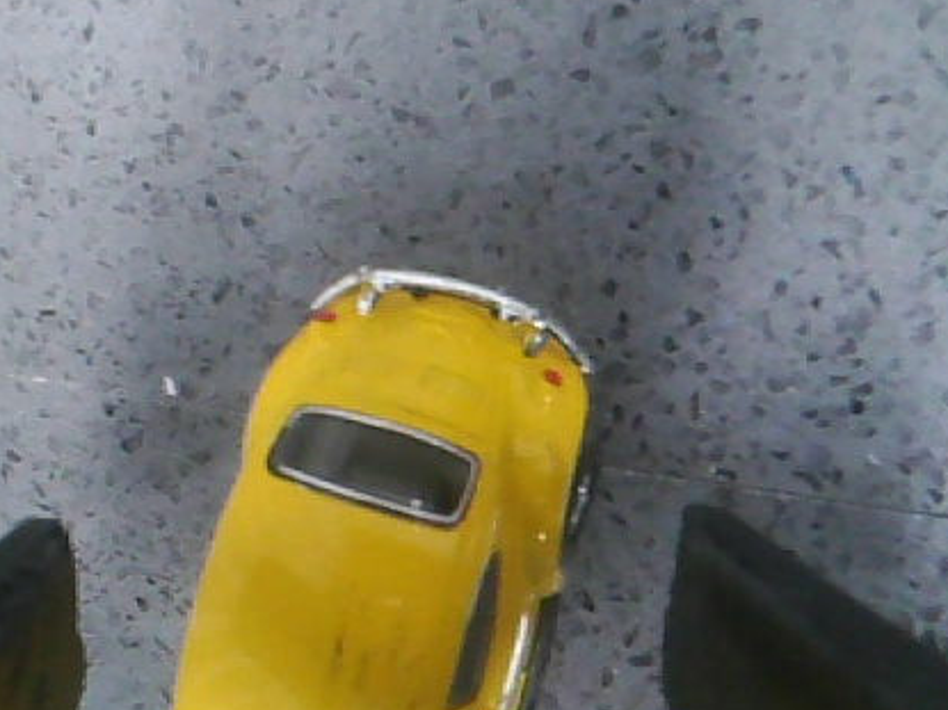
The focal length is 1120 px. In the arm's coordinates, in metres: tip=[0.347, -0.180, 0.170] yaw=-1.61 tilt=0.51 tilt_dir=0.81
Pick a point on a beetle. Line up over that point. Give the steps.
Beetle: at (373, 626)
Going straight down, the gripper lands at: (392, 622)
Error right in the image: about -0.002 m
Error up in the image: about -0.001 m
Image right, in the arm's axes = (cos(yaw), sin(yaw)) = (cos(-1.61), sin(-1.61)) = (-0.039, -0.999)
Image up, in the arm's axes = (-sin(yaw), cos(yaw)) = (0.999, -0.039)
Move = error right * image right + error up * image up = -0.002 * (-0.039, -0.999) + (-0.001) * (0.999, -0.039) = (-0.001, 0.002) m
Target = tip + move = (0.347, -0.180) + (-0.001, 0.002) = (0.346, -0.178) m
Distance to move = sqrt((-0.001)^2 + 0.002^2) = 0.002 m
Already lined up (within 0.02 m)? 0.002 < 0.02, so yes
